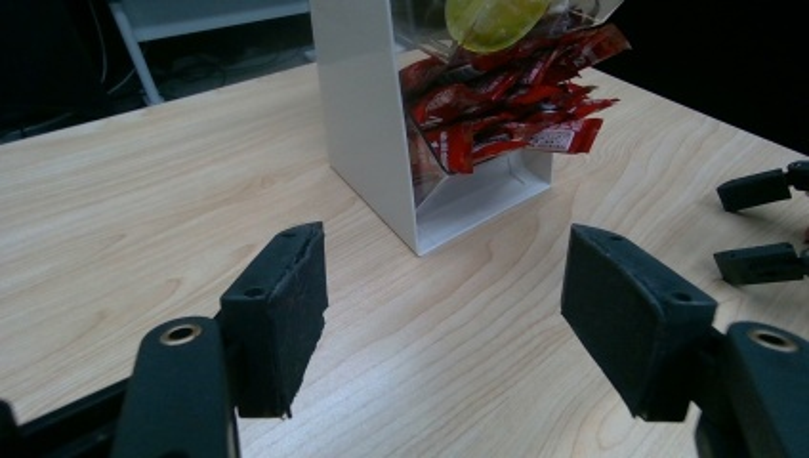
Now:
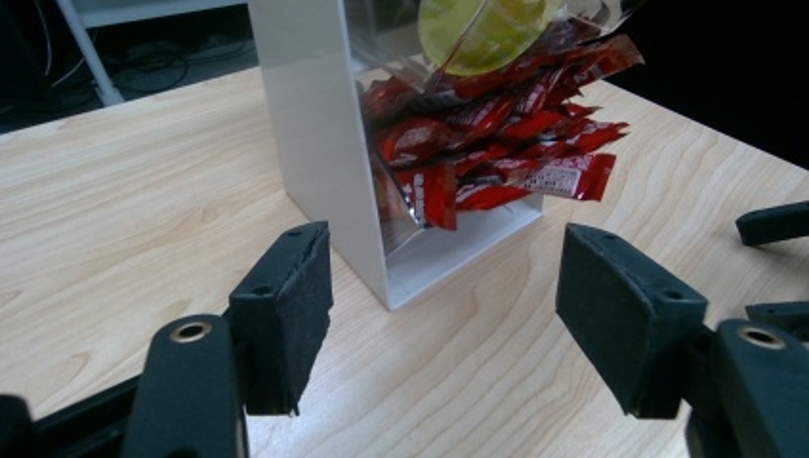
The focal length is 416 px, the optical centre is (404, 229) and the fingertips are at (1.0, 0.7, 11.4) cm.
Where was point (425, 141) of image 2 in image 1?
[450, 102]
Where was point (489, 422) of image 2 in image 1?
[499, 339]
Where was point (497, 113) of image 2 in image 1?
[505, 83]
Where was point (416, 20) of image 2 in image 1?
[444, 10]
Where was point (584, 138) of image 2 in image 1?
[579, 108]
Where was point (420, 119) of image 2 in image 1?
[445, 87]
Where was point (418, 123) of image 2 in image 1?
[444, 88]
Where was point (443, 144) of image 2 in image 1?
[463, 107]
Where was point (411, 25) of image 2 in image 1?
[440, 16]
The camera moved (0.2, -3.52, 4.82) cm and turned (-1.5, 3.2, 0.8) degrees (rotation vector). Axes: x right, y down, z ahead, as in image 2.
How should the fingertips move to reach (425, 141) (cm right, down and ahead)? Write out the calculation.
In image 1: (450, 102)
Lens distortion: small
Corrected for the turn = (450, 102) rotated by (1.5, -3.2, -0.8) degrees = (425, 90)
Parallax in y = 90 - 141 = -51 px
Pixels from centre = 90 - 229 = -139 px
Depth = (focal length × move down - pixels from centre × move ahead) / parallax = (416 × (-3.52) - (-139) × 4.82) / (-51) = (-1464.32 - (-669.98)) / (-51) = -794.34 / (-51) = 15.6 cm
Right of the camera = (x - centre x) × depth / focal length = (425 - 404) × 15.6 / 416 = 0.8 cm
Down from the camera = (y - centre y) × depth / focal length = (141 - 229) × 15.6 / 416 = -3.3 cm
Offset = (right, down, depth) - fingertips = (0.8, -3.3, 15.6) - (1.0, 0.7, 11.4) = (-0.2, -4.0, 4.2) cm
Is that point where the fingertips would close? no
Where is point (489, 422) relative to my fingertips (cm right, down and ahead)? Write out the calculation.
In image 1: (499, 339)
Lens distortion: small
Corrected for the turn = (499, 339) rotated by (1.5, -3.2, -0.8) degrees = (476, 325)
Parallax in y = 325 - 422 = -97 px
Pixels from centre = 325 - 229 = 96 px
Depth = (focal length × move down - pixels from centre × move ahead) / parallax = (416 × (-3.52) - 96 × 4.82) / (-97) = (-1464.32 - 462.72) / (-97) = -1927.04 / (-97) = 19.9 cm
Right of the camera = (x - centre x) × depth / focal length = (489 - 404) × 19.9 / 416 = 4.1 cm
Down from the camera = (y - centre y) × depth / focal length = (422 - 229) × 19.9 / 416 = 9.2 cm
Offset = (right, down, depth) - fingertips = (4.1, 9.2, 19.9) - (1.0, 0.7, 11.4) = (3.1, 8.5, 8.5) cm
Is that point where the fingertips would close? no
